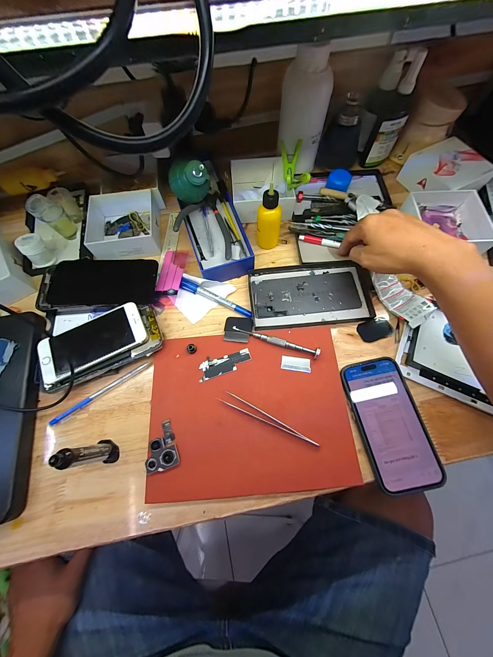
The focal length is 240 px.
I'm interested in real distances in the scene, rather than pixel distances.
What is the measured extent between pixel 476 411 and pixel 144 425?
0.417m

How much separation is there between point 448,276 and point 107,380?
1.361 ft

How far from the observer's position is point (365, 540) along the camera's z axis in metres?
0.377

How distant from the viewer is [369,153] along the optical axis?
0.436 metres

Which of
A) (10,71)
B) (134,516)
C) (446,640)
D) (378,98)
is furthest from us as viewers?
(446,640)

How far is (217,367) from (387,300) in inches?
10.80

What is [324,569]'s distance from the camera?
381mm

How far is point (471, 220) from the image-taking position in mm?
381

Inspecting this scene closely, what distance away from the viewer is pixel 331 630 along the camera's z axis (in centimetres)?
33.8

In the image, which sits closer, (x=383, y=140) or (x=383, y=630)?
(x=383, y=630)

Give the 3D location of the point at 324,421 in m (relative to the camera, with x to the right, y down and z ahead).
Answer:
(0.097, 0.115, 0.298)

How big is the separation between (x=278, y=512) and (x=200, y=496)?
0.734 meters

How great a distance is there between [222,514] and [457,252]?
1.216ft

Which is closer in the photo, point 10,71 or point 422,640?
point 10,71

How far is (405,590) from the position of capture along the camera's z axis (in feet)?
1.132

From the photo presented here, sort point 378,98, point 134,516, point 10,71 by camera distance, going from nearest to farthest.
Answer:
point 10,71 < point 134,516 < point 378,98

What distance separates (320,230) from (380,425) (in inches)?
11.80

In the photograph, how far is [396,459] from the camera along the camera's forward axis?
10.93 inches

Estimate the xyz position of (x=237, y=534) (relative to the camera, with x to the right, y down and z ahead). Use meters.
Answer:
(-0.031, 0.691, 0.808)

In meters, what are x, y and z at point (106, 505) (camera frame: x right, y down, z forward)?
(-0.159, 0.201, 0.274)

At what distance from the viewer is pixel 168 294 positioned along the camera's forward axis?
365 millimetres

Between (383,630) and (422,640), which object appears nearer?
(383,630)

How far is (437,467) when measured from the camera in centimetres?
26.9
